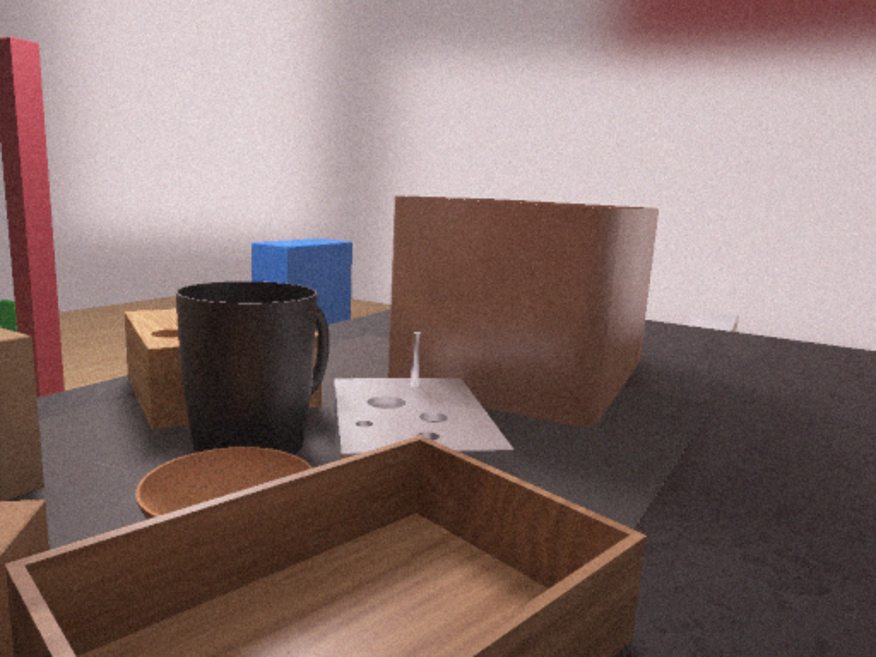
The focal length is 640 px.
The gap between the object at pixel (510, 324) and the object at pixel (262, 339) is 10.0 cm.
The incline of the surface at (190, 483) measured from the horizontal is 52°.
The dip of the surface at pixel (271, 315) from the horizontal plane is 89°.
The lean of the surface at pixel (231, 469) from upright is 34°.
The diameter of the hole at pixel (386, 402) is 3.0 cm.
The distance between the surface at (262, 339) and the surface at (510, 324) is 23.4 cm.
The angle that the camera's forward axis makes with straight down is 78°.
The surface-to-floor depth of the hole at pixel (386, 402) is 0.7 cm.
